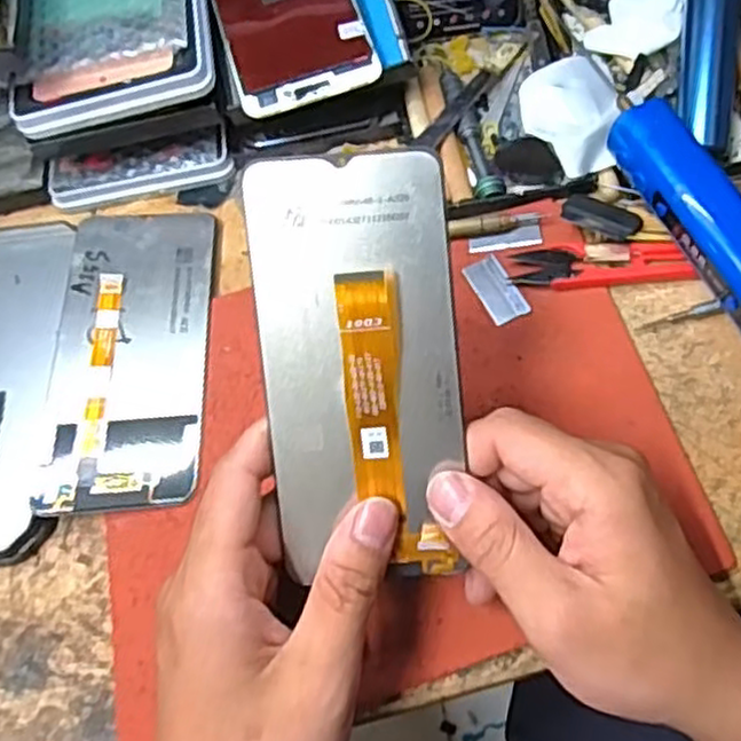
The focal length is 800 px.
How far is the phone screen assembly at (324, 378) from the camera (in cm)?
28.9
